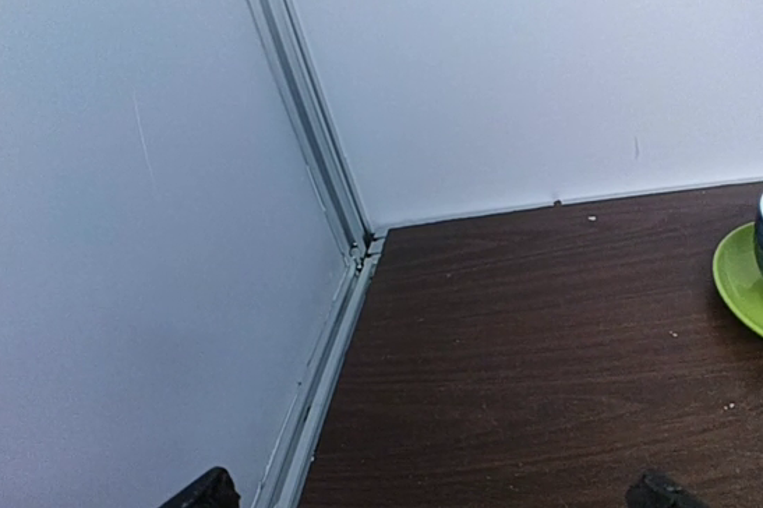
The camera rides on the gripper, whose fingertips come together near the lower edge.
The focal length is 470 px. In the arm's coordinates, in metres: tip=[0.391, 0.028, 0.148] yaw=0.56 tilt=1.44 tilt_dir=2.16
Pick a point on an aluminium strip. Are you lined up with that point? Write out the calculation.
Aluminium strip: pixel (306, 399)
Spot straight below the gripper: below the picture
Gap right in the picture ≈ -0.127 m
Gap up in the picture ≈ 0.170 m
Picture right, in the arm's axes = (cos(yaw), sin(yaw)) = (cos(0.56), sin(0.56)) = (0.847, 0.531)
Picture up, in the arm's axes = (-sin(yaw), cos(yaw)) = (-0.531, 0.847)
Move = gap right · picture right + gap up · picture up = -0.127 · (0.847, 0.531) + 0.170 · (-0.531, 0.847) = (-0.198, 0.077) m
Goal = tip + move = (0.391, 0.028) + (-0.198, 0.077) = (0.193, 0.105) m
Length of the move = √((-0.198)² + 0.077²) = 0.212 m
Lined up (within 0.02 m)? 0.212 ≥ 0.02, so no
